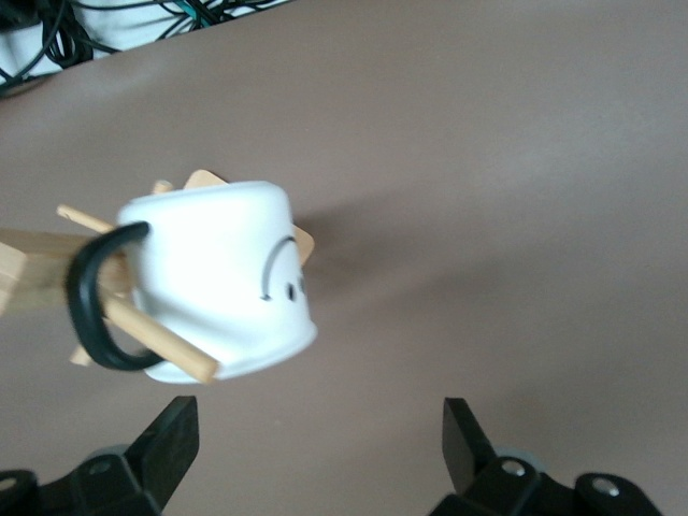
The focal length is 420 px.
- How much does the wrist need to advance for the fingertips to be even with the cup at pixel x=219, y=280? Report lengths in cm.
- Looks like 4.0 cm.
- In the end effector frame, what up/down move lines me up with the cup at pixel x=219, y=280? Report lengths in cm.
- That's 5.1 cm up, gripper frame.
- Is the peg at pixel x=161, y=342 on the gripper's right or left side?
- The answer is left.
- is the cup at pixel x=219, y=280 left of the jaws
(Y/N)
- Y
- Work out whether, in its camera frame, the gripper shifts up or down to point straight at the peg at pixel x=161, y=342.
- Up.
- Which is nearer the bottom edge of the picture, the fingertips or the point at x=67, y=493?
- The point at x=67, y=493 is closer to the bottom edge than the fingertips.
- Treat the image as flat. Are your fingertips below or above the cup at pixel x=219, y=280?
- The fingertips appear below the cup at pixel x=219, y=280 in the image.
